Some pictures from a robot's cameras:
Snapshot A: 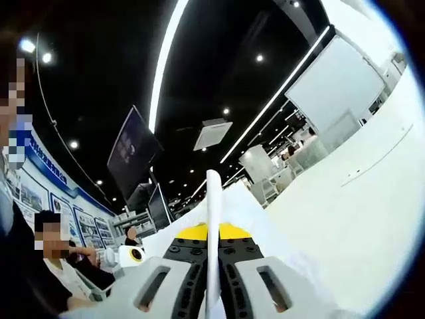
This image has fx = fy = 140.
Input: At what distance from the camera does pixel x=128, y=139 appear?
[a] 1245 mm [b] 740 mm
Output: [b] 740 mm
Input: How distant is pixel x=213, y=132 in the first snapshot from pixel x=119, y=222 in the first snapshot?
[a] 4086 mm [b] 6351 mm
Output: [a] 4086 mm
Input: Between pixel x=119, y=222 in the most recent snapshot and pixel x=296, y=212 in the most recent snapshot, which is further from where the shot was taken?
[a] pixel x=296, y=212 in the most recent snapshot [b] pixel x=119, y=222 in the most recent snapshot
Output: [b] pixel x=119, y=222 in the most recent snapshot
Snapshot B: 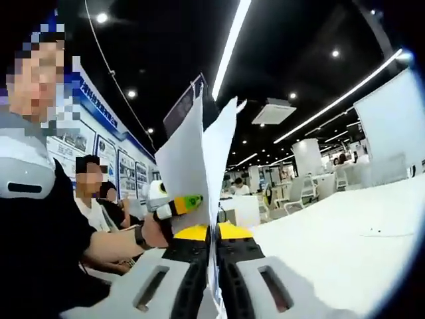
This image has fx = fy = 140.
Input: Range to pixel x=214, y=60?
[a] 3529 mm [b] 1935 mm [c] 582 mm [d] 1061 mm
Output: [b] 1935 mm
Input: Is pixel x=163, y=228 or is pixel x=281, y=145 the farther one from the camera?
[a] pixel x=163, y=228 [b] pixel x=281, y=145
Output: [b] pixel x=281, y=145
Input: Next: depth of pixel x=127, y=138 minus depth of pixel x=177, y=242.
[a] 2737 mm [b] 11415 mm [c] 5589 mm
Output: [a] 2737 mm
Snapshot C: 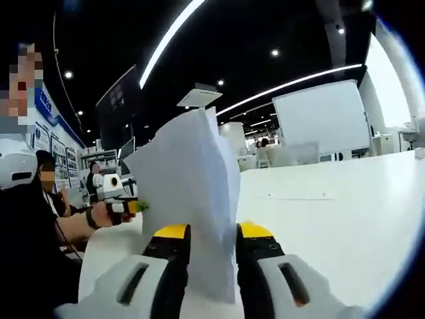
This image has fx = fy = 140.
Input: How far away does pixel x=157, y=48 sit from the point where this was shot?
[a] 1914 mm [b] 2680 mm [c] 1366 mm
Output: [c] 1366 mm
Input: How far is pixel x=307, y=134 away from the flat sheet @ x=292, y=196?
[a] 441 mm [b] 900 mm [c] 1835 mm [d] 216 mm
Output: [b] 900 mm
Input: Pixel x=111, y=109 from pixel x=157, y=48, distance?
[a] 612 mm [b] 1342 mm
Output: [b] 1342 mm
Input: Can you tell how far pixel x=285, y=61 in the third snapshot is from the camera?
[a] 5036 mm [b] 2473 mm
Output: [b] 2473 mm
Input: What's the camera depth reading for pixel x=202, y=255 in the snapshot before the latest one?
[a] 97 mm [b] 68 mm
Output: [b] 68 mm
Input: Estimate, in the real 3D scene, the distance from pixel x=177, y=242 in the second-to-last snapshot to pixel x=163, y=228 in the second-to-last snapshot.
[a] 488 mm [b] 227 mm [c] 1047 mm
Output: [b] 227 mm
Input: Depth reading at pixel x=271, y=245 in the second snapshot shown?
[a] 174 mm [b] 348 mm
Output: [b] 348 mm
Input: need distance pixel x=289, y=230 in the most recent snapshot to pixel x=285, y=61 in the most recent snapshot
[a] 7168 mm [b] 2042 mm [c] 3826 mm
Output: [c] 3826 mm
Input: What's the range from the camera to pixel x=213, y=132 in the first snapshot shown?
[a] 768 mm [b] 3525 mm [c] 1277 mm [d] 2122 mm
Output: [b] 3525 mm
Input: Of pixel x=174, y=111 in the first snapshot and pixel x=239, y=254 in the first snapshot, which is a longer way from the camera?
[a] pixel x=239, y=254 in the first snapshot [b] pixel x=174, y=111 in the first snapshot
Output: [b] pixel x=174, y=111 in the first snapshot
